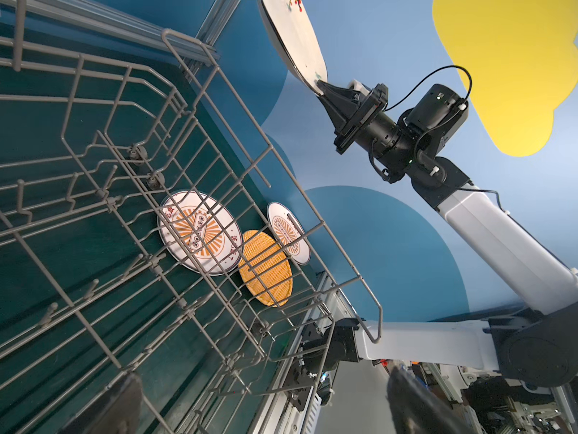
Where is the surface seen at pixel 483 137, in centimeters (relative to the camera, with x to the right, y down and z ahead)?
(41.4, -15.6, 59.0)

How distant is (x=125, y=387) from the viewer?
0.07 metres

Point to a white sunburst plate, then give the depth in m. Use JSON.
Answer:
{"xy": [197, 232], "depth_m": 0.424}

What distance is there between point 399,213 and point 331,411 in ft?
1.59

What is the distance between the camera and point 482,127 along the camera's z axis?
1.921 ft

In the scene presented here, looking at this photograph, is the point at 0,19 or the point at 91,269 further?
the point at 0,19

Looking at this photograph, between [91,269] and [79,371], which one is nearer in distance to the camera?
[79,371]

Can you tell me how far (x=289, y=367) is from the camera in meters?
0.47

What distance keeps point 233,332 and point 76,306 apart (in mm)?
241

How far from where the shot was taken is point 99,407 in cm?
5.9

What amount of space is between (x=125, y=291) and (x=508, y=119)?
2.530 ft

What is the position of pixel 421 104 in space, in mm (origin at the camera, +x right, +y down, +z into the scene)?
(198, -156, 410)

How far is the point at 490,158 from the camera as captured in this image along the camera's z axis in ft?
1.96

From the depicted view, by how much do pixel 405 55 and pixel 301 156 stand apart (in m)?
0.30

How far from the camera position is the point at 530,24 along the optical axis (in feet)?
1.72

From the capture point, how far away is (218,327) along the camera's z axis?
1.288 ft

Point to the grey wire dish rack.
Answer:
[215,74]

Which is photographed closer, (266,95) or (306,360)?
(306,360)

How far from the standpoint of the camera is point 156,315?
322 millimetres
